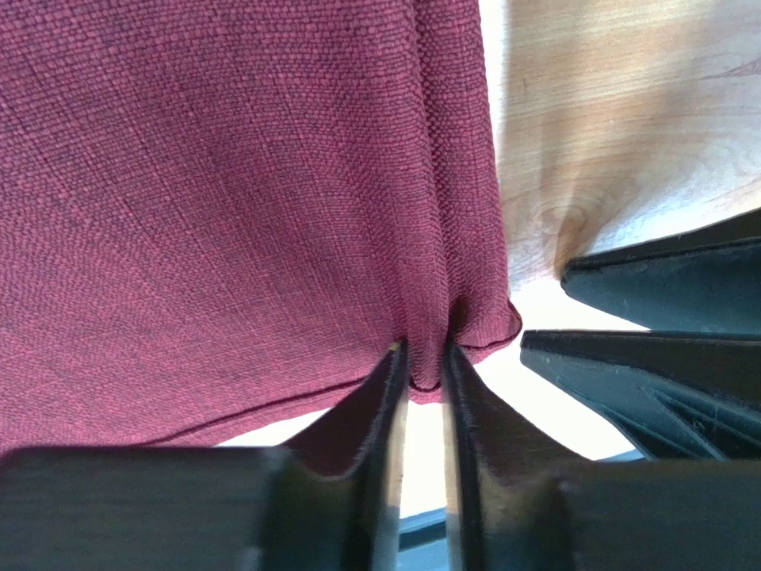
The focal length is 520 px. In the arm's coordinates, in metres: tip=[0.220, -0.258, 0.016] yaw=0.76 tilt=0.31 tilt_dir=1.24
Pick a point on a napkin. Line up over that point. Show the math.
Napkin: at (212, 178)
Spot straight below the gripper: (422, 346)
Offset right in the picture ≈ -0.043 m
Offset up in the picture ≈ 0.063 m
Picture right, in the arm's axes = (cos(yaw), sin(yaw)) = (cos(0.76), sin(0.76)) = (0.725, 0.689)
Picture up, in the arm's axes = (-sin(yaw), cos(yaw)) = (-0.689, 0.725)
Move = offset right × picture right + offset up × picture up = -0.043 × (0.725, 0.689) + 0.063 × (-0.689, 0.725) = (-0.075, 0.016) m
New position = tip + move = (0.220, -0.258) + (-0.075, 0.016) = (0.145, -0.242) m
Length of the move = √((-0.075)² + 0.016²) = 0.077 m
Lined up already (within 0.02 m)? 0.077 ≥ 0.02, so no
